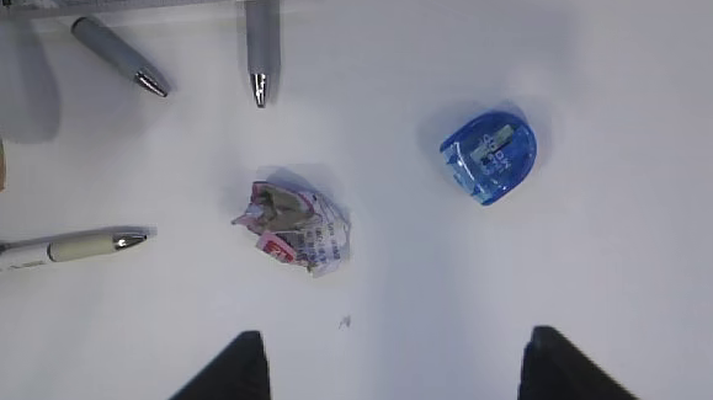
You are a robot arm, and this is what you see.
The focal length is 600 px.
An arm moving in from the image's right side grabs the first object it reaches horizontally. Which is it, the blue sharpener at (x=491, y=154) or the paper ball at (x=293, y=225)? -> the blue sharpener
If the two vertical halves of the frame changed places, would the blue sharpener at (x=491, y=154) be found to the left of the centre line? -> yes
